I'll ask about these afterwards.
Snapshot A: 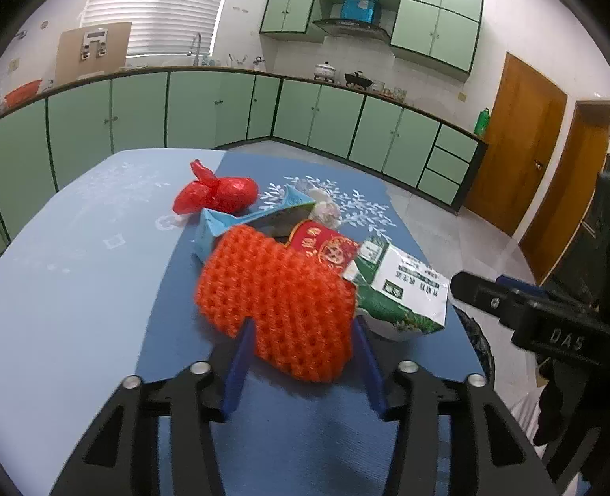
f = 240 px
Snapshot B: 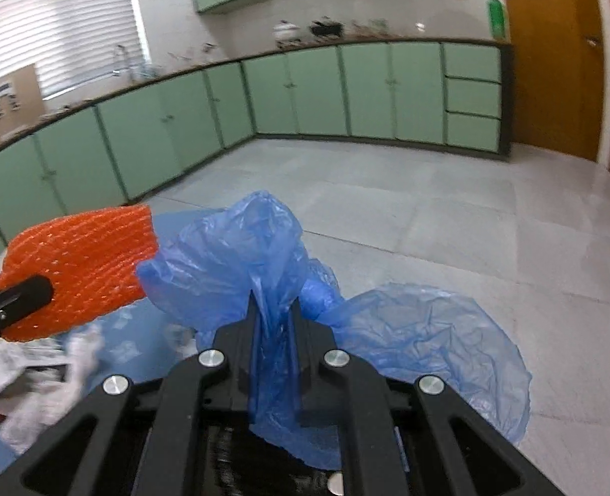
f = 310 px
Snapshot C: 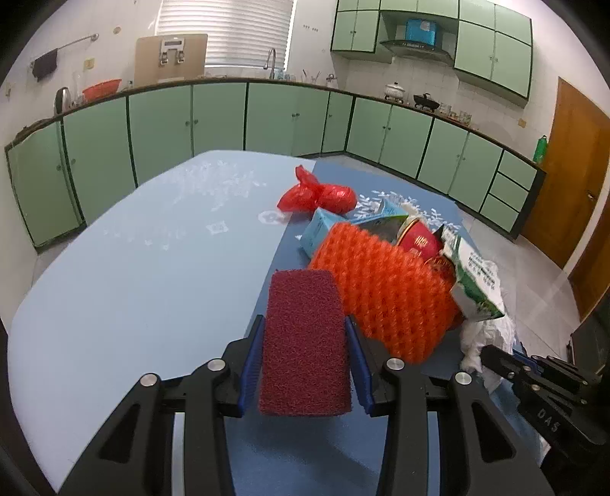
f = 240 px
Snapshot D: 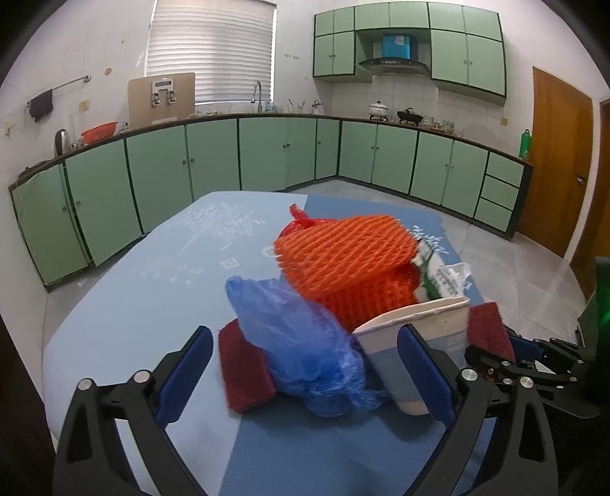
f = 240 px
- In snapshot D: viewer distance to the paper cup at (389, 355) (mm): 142
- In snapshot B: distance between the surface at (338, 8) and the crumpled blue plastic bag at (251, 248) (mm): 2756
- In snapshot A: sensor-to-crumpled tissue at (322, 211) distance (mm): 244
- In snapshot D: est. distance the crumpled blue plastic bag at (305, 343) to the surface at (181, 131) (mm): 1662
